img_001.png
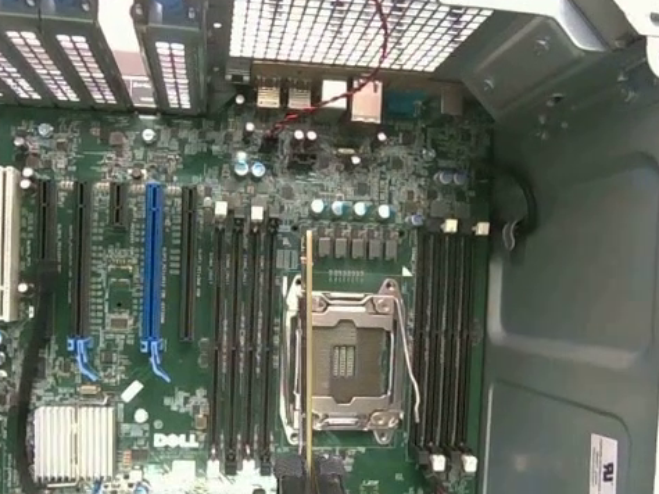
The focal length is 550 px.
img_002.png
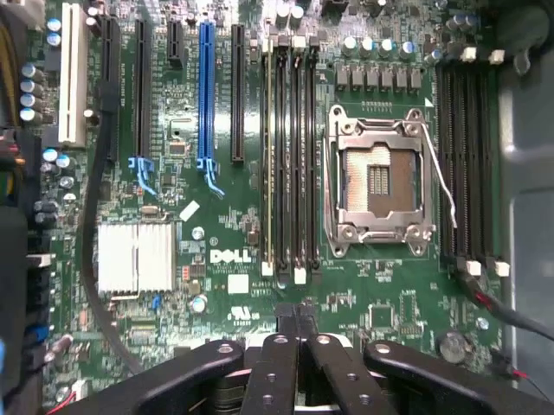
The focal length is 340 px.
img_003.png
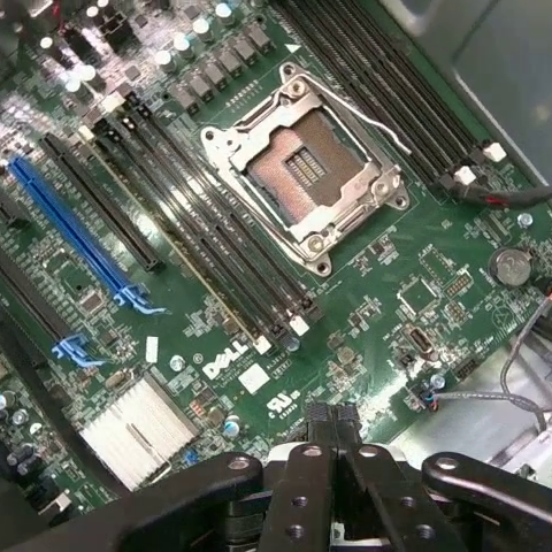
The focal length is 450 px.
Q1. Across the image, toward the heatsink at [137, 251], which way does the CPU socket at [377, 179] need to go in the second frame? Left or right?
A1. Left

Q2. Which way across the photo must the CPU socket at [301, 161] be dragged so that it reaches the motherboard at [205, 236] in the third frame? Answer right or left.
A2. Left

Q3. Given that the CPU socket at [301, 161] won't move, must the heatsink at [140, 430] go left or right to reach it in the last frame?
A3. Right

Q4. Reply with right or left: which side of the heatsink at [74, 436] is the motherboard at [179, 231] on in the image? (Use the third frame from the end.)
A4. Right

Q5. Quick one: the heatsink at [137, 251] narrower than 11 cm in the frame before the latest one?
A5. Yes

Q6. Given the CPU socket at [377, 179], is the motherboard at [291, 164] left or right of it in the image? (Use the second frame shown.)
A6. Left

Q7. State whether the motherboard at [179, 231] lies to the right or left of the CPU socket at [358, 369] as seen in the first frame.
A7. Left

